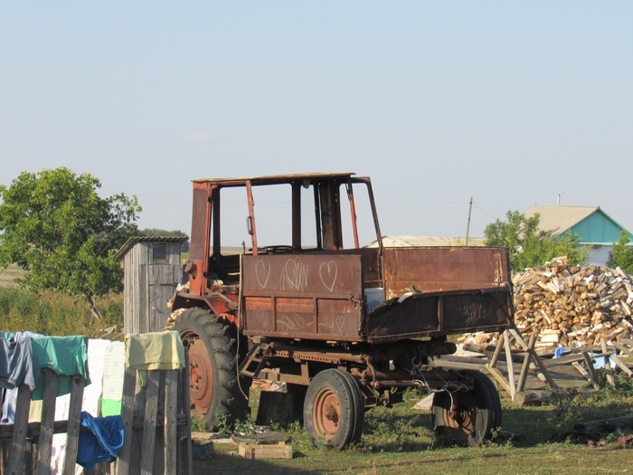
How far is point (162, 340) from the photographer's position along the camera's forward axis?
14586 mm

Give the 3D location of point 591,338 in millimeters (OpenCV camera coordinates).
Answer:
(6858, 2523, 45531)

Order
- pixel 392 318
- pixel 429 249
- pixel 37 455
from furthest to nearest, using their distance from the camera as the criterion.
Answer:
pixel 429 249, pixel 392 318, pixel 37 455

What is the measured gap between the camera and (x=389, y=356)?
20.7 metres

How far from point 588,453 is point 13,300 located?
33784mm

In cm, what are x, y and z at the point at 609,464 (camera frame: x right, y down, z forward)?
(297, 230, 1856)

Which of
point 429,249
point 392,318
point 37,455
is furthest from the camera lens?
point 429,249

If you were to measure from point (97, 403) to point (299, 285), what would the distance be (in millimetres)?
5665

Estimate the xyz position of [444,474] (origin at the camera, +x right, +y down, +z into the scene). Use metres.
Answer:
(1.22, 2.25, 17.37)

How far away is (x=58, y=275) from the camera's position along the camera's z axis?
5050 cm

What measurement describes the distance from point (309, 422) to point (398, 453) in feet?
4.10

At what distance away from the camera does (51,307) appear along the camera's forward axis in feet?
161

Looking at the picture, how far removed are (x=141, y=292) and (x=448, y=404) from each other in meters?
17.7

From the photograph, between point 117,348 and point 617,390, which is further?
point 617,390

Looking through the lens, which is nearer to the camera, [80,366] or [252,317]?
[80,366]

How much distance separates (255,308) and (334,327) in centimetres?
216

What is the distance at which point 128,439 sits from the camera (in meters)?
14.2

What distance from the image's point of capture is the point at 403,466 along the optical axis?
18.3 meters

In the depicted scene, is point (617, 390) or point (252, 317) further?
point (617, 390)

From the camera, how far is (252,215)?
2219 centimetres

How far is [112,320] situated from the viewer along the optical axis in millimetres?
48031

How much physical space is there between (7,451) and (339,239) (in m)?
11.3

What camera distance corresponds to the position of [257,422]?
24.0 metres
